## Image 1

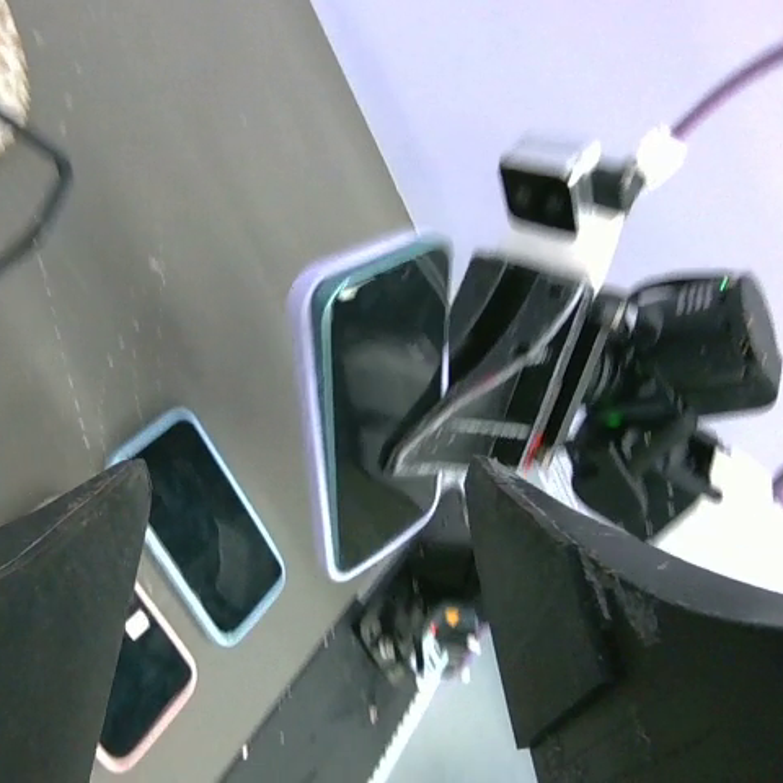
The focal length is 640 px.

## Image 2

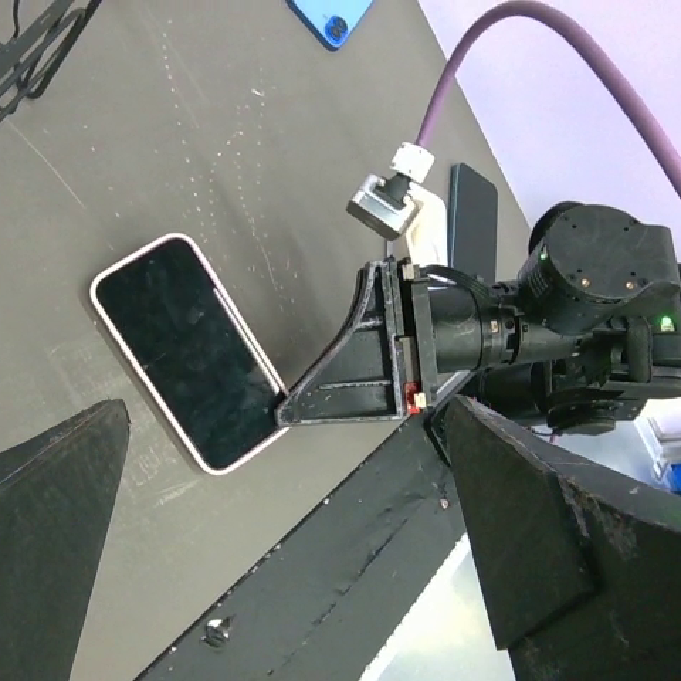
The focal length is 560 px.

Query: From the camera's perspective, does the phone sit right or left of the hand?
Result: left
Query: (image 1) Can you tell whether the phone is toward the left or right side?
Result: left
